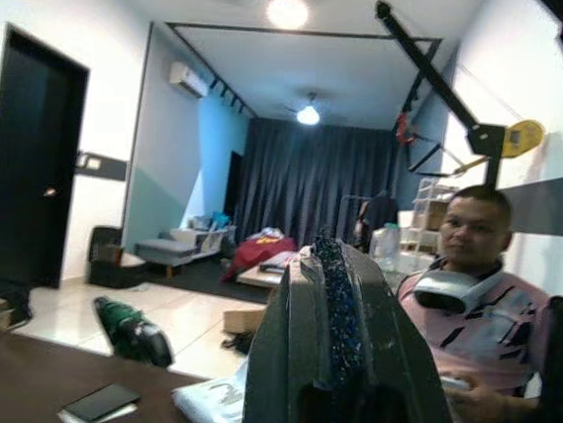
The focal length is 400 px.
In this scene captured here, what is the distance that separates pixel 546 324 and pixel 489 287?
134 mm

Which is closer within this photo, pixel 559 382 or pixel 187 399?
pixel 187 399

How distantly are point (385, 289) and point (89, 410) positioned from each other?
56.5 cm

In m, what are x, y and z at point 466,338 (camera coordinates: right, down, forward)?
(0.433, 0.296, 0.932)

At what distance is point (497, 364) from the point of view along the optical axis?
0.896 metres

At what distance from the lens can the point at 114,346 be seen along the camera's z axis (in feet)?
2.698

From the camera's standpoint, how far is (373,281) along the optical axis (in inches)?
3.37

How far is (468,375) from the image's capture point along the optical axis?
85.7 cm

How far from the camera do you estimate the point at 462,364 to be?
0.921m

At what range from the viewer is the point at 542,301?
0.913 metres

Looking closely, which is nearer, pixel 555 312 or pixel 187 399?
pixel 187 399

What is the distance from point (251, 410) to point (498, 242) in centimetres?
102.0

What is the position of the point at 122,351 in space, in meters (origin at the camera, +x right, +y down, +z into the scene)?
(-0.323, 0.283, 0.813)

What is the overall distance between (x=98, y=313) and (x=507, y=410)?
3.013ft

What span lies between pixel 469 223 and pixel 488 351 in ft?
0.961

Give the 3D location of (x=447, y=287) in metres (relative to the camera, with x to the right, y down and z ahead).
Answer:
(0.410, 0.188, 0.984)

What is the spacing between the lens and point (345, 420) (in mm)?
65

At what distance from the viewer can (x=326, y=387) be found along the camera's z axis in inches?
2.62

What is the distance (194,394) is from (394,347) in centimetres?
54.0

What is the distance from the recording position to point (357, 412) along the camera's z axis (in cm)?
6.5
